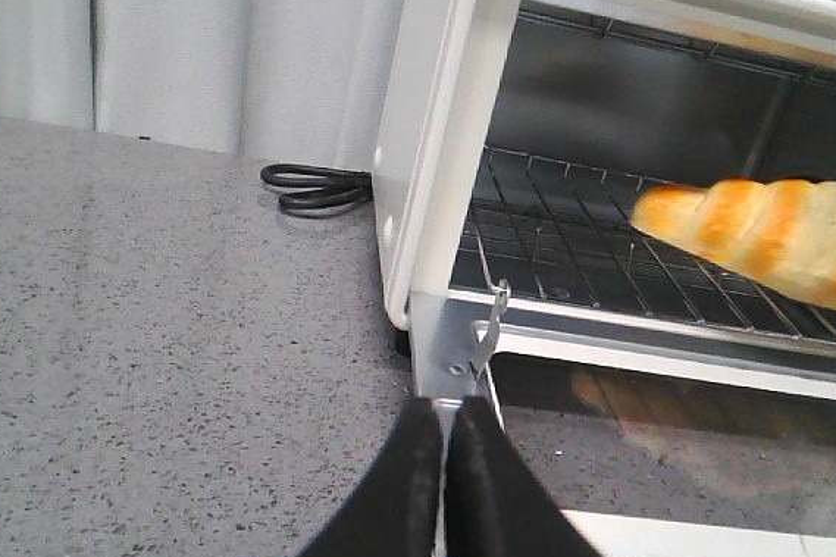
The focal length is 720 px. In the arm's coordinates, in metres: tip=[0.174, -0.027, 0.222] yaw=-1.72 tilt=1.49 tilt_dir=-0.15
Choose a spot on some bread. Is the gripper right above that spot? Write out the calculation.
Bread: at (816, 243)
Going straight down, the gripper lands: below the image
Error right in the image ≈ 0.171 m
Error up in the image ≈ 0.202 m
Image right, in the arm's axes = (cos(yaw), sin(yaw)) = (cos(-1.72), sin(-1.72)) = (-0.149, -0.989)
Image up, in the arm's axes = (-sin(yaw), cos(yaw)) = (0.989, -0.149)
Move = error right × image right + error up × image up = 0.171 × (-0.149, -0.989) + 0.202 × (0.989, -0.149) = (0.174, -0.199) m
Target = tip + move = (0.174, -0.027) + (0.174, -0.199) = (0.348, -0.226) m
Length of the move = √(0.174² + (-0.199)²) = 0.264 m
Lined up (within 0.02 m)? 0.264 ≥ 0.02, so no
